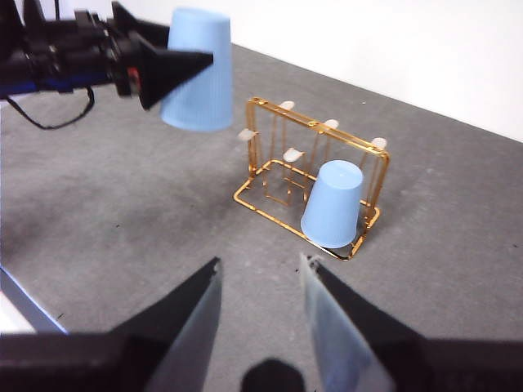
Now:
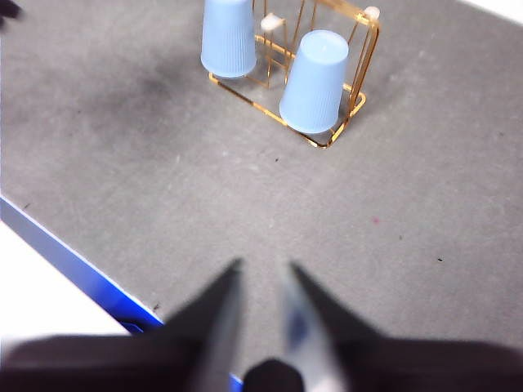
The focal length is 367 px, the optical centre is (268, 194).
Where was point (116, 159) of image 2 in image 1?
[147, 270]
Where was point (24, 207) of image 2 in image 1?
[58, 317]
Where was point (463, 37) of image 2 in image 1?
[467, 154]
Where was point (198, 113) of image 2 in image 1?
[224, 225]
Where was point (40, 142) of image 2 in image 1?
[80, 253]
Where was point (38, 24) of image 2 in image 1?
[90, 148]
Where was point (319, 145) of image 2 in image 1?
[339, 258]
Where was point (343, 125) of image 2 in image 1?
[361, 238]
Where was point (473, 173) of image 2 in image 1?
[492, 286]
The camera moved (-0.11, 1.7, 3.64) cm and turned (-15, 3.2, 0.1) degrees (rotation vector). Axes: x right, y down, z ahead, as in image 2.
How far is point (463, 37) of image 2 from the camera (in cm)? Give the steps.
Same point in image 1: (467, 154)
Lens distortion: small
With the camera's turn undone = (467, 154) rotated by (15, -3.2, -0.1) degrees = (453, 54)
Shift in y = 54 - 37 = 17 px
Pixels from centre = 54 - 194 = -140 px
Depth = (focal length * move down - pixels from centre * move ahead) / shift = (367 * 1.7 - (-140) * 3.64) / 17 = (623.9 - (-509.6)) / 17 = 1133.5 / 17 = 66.7 cm
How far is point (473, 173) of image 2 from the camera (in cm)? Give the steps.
Same point in image 1: (492, 286)
Lens distortion: small
With the camera's turn undone = (492, 286) rotated by (15, -3.2, -0.1) degrees = (459, 186)
Shift in x = 459 - 473 = -14 px
Pixels from centre = 459 - 268 = 191 px
Depth = (focal length * move right - pixels from centre * move ahead) / shift = (367 * (-0.11) - 191 * 3.64) / (-14) = (-40.37 - 695.24) / (-14) = -735.61 / (-14) = 52.5 cm
